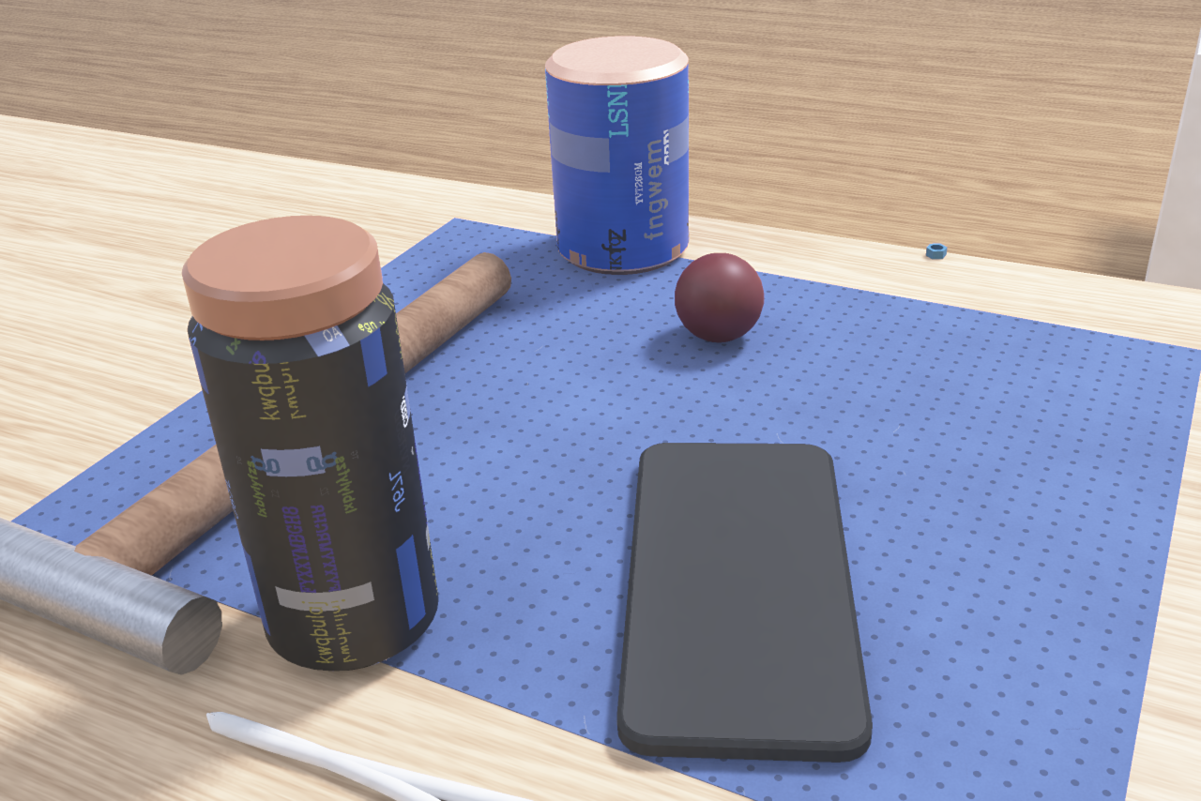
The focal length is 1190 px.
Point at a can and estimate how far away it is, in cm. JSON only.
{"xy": [619, 153], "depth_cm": 60.3}
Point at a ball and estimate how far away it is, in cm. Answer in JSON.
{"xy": [719, 297], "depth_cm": 54.9}
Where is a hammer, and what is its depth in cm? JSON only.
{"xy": [181, 513], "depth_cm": 44.4}
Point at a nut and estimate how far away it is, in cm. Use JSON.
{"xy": [936, 251], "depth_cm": 64.2}
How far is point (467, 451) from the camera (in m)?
0.51
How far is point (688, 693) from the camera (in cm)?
37.3
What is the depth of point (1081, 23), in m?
3.72
